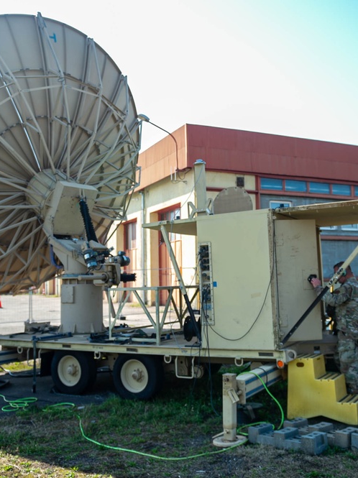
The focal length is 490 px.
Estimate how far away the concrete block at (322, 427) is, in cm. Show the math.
Opposite edges: (308, 426), (333, 428)
True size ≈ 30.3 cm
Size in pixels = √((333 - 308)² + (428 - 426)²) = 25 px
Depth = focal length · true size / size in pixels = 490 · 30.3 / 25 = 593.9 cm
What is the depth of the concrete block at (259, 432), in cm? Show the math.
Opposite edges: (247, 430), (274, 430)
True size ≈ 30.9 cm
Size in pixels = 274 - 247 = 27 px
Depth = focal length · true size / size in pixels = 490 · 30.9 / 27 = 560.8 cm
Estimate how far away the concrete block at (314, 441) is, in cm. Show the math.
Opposite edges: (300, 442), (327, 442)
True size ≈ 29.4 cm
Size in pixels = 327 - 300 = 27 px
Depth = focal length · true size / size in pixels = 490 · 29.4 / 27 = 533.6 cm
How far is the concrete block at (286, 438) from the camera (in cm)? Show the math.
Opposite edges: (273, 439), (299, 439)
True size ≈ 28.6 cm
Size in pixels = 299 - 273 = 26 px
Depth = focal length · true size / size in pixels = 490 · 28.6 / 26 = 539.0 cm
